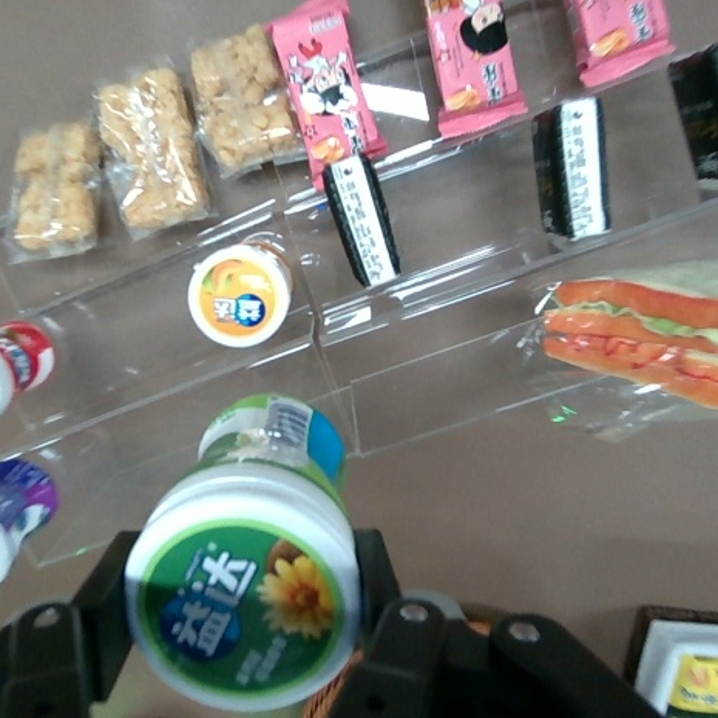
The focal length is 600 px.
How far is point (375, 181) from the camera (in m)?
0.34
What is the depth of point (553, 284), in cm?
32.6
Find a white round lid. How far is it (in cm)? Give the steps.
Pixel: (241, 284)
Endpoints: (189, 295), (291, 295)
Span in the image = 291 − 189 = 102 px
Real span ≈ 5.6 cm
Depth = focal length × real span / span in the image = 600 × 5.6 / 102 = 32.9 cm
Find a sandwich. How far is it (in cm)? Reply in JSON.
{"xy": [683, 328], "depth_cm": 25.5}
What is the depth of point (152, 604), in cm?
13.1
